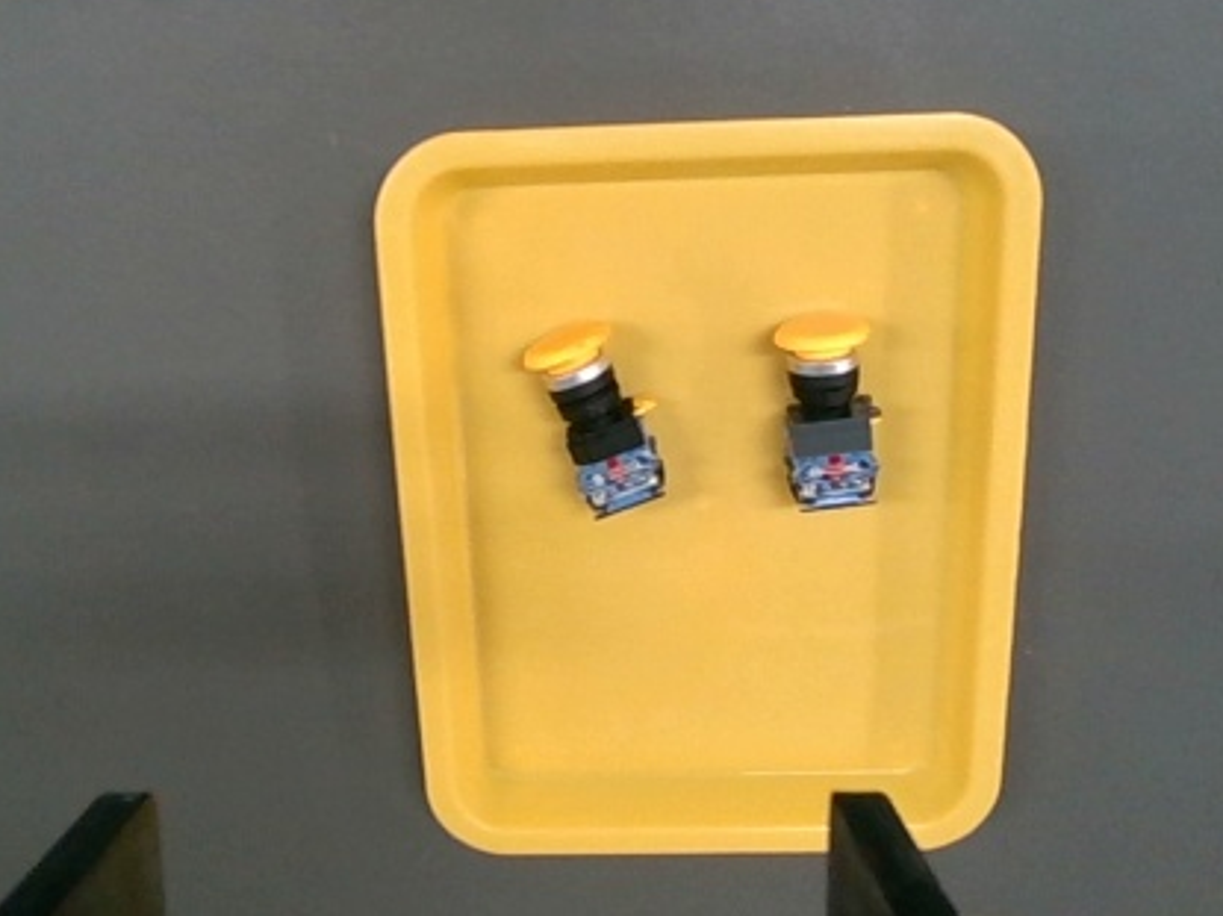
**Determine whether the yellow-capped button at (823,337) must move left or right to become horizontally centred in the image.**
left

**Is the yellow tray at (652,678) too wide to fit in the gripper, which opens to 0.2 metres? True or false?**
True.

**As the camera sees it, how much left or right, up or down, and forward or back does the yellow-capped button at (823,337) need to travel to get to the yellow tray at (652,678)? (in metres) Count right and down and forward as positive.**
[-0.061, 0.156, 0.085]

